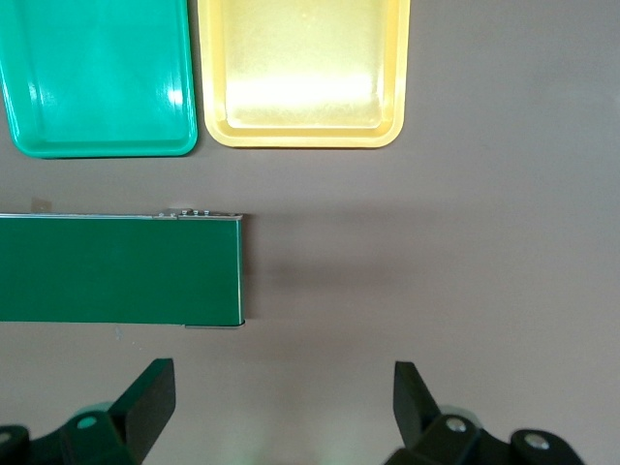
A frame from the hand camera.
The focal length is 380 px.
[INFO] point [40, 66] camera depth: 0.507 metres
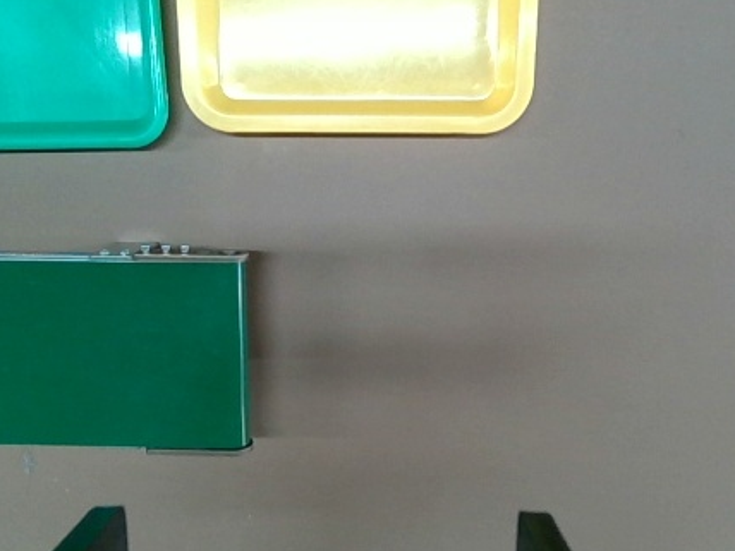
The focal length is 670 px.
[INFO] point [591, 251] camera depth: 0.553 metres
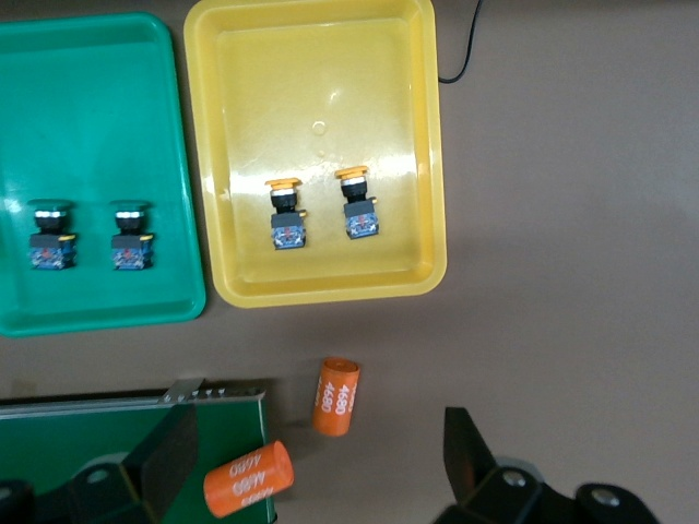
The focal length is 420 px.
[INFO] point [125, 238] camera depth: 0.469 metres
